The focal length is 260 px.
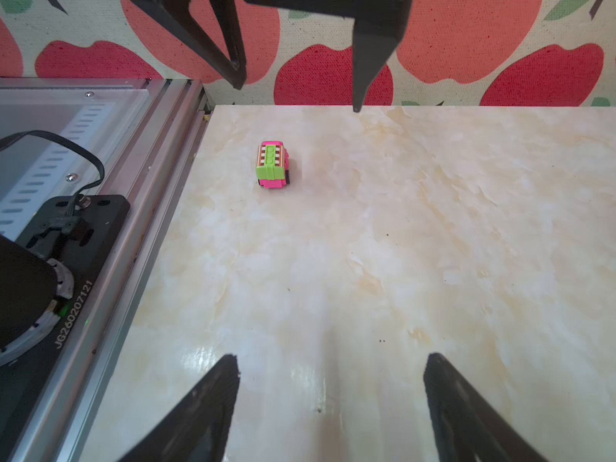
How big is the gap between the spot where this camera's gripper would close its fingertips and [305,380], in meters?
0.086

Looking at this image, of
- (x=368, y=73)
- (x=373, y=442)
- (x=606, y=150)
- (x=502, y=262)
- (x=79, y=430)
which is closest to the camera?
(x=368, y=73)

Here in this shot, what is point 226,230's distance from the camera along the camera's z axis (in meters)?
0.237

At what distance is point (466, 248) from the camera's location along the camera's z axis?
0.214 meters

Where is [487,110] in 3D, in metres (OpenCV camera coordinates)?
(0.246, -0.154, 0.325)

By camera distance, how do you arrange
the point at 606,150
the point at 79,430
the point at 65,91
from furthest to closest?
the point at 65,91 > the point at 606,150 > the point at 79,430

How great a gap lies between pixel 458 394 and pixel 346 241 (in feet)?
0.517

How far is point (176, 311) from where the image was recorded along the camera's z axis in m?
0.200

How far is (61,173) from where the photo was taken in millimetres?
282

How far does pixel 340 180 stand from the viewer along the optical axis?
265 mm

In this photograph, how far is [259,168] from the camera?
9.16 inches

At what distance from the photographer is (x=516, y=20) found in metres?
0.308

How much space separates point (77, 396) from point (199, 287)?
0.091 meters

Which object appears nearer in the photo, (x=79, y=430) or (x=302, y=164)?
(x=79, y=430)

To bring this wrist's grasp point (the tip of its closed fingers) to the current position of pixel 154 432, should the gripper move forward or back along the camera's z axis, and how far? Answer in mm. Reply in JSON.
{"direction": "back", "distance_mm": 31}

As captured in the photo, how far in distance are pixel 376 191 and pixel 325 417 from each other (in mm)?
180

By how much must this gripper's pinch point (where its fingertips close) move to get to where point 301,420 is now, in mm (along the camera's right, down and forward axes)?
(-11, 59, 63)

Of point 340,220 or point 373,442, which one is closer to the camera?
point 373,442

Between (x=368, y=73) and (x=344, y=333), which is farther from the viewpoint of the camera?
(x=344, y=333)

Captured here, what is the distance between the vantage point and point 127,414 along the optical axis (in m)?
0.168

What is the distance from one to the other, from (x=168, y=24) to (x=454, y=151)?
0.284 m

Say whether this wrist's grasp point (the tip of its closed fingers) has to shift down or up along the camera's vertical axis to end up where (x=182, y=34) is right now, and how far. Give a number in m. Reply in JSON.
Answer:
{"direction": "up", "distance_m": 0.145}

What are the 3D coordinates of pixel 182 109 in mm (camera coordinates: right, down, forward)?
(-161, -150, 347)

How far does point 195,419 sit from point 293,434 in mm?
109

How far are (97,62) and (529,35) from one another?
60.2cm

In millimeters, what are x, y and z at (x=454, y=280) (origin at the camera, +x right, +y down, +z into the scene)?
(118, 37, 200)

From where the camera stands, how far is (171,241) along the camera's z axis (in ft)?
0.764
